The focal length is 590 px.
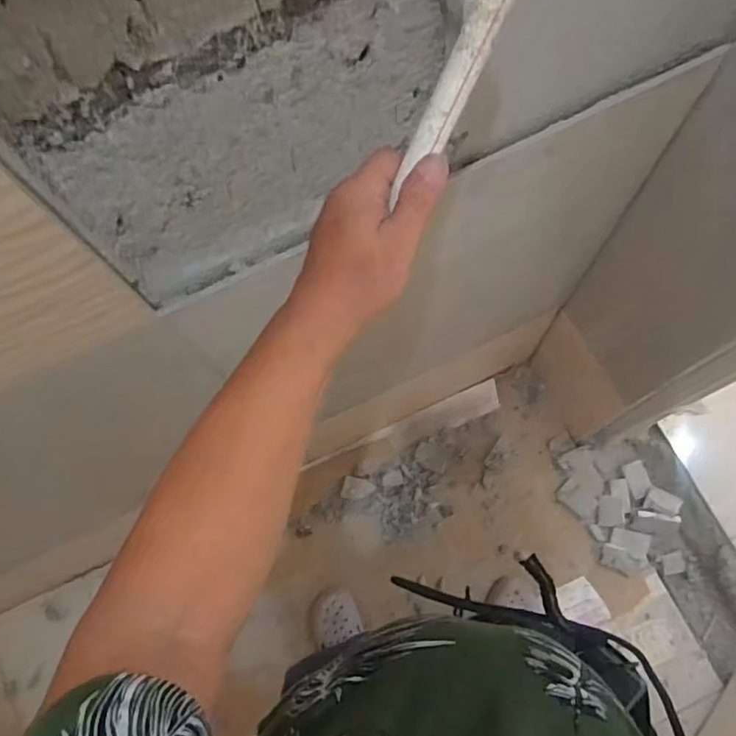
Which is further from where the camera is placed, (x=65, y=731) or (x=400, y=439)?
(x=400, y=439)

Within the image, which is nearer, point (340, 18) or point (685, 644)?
point (340, 18)

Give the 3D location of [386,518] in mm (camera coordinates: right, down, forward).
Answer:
(46, 377, 1398)

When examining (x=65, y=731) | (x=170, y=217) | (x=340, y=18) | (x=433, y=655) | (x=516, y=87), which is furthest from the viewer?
(x=516, y=87)

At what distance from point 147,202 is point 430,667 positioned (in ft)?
1.324

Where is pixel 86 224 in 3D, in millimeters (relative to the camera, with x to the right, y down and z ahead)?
(-211, -103, 471)

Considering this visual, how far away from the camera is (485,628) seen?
40.0 cm

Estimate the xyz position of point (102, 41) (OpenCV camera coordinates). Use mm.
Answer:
(-149, -178, 369)

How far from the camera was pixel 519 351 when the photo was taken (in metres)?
1.442

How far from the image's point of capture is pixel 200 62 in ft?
1.331

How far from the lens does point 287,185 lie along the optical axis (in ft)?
1.794

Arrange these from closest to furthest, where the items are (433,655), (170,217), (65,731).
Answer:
(65,731)
(433,655)
(170,217)

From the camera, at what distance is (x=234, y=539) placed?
0.337 meters

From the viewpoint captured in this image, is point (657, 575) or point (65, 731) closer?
point (65, 731)

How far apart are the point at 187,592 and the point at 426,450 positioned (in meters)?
1.137

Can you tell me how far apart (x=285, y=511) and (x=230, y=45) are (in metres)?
0.295

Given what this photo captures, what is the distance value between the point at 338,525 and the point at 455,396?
429 mm

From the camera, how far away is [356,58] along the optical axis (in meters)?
0.461

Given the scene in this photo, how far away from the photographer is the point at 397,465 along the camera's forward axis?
55.51 inches

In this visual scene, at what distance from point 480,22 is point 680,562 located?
1.333 m

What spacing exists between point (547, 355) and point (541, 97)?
31.96 inches

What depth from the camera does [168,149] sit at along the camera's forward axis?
1.492 ft

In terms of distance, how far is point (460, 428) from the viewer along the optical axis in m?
1.453
